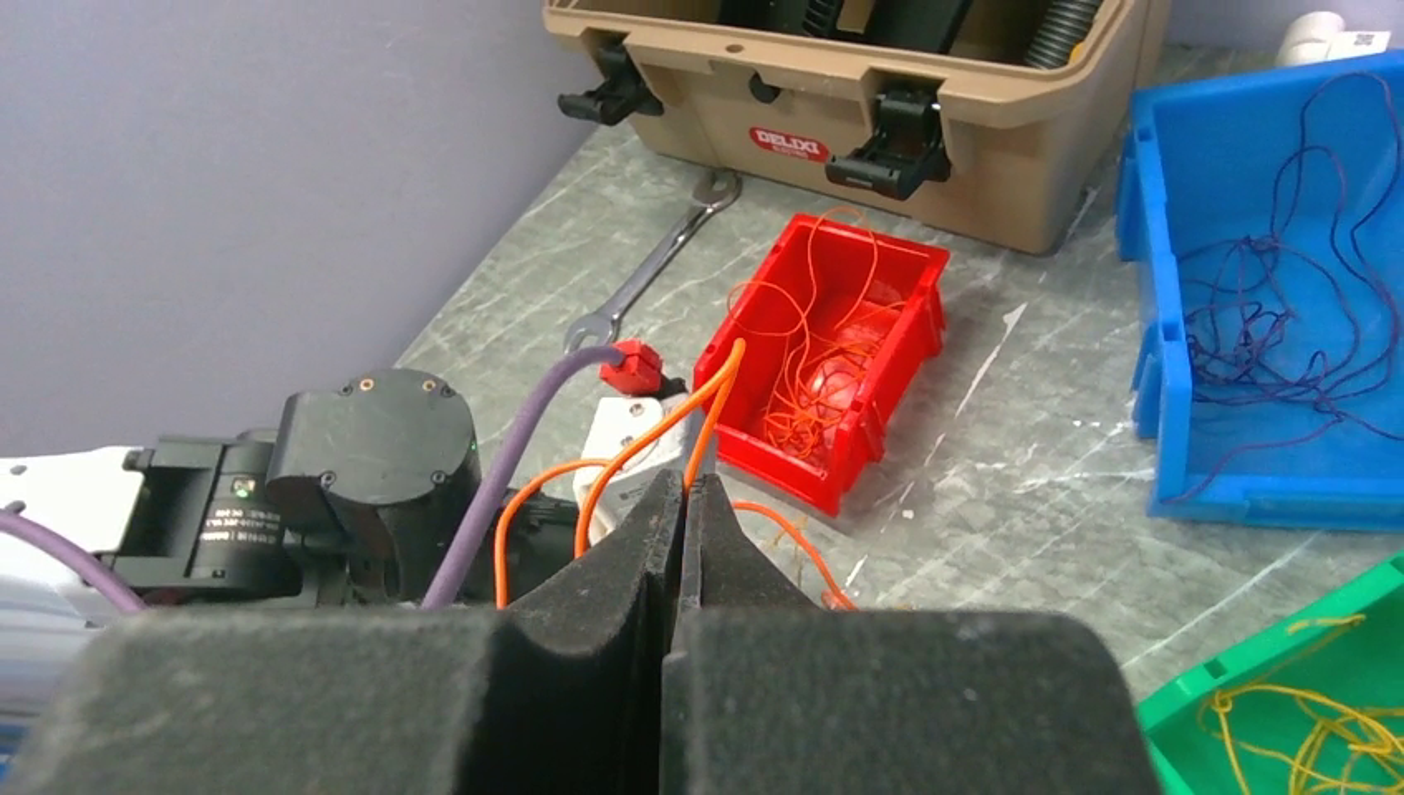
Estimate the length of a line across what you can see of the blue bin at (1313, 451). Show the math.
Physical size ≈ 25.1 cm
Edge pixels: (1260, 73), (1260, 524)
Size in the image = 524 - 73 = 451 px
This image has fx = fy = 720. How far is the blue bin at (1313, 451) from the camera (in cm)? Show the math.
Depth = focal length * physical size / size in the image = 720 * 25.1 / 451 = 40.1 cm
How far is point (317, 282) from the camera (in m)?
0.674
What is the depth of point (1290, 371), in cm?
42.3
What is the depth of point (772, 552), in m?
0.488
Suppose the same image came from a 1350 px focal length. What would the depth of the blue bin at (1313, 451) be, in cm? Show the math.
Depth = focal length * physical size / size in the image = 1350 * 25.1 / 451 = 75.1 cm
